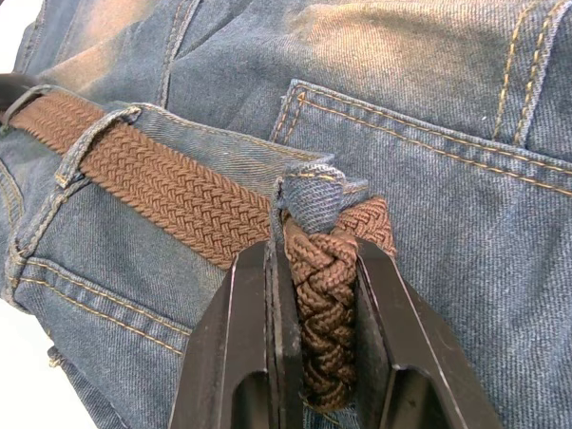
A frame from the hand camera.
in the picture how much farther away the point at <91, 351> is than the point at <507, 252>
A: 5.7 centimetres
B: 1.3 centimetres
C: 3.5 centimetres
D: 2.1 centimetres
C

Depth to the point at <379, 25>, please.
A: 23.3 centimetres
B: 13.6 centimetres
B

how much further back is the point at <277, 37> compared to the point at <473, 197>
A: 3.1 centimetres
B: 6.2 centimetres
B

The point at <444, 121> and the point at <473, 197>: distance?
A: 2.6 centimetres
B: 7.6 centimetres
C: 13.0 centimetres
D: 4.4 centimetres
A

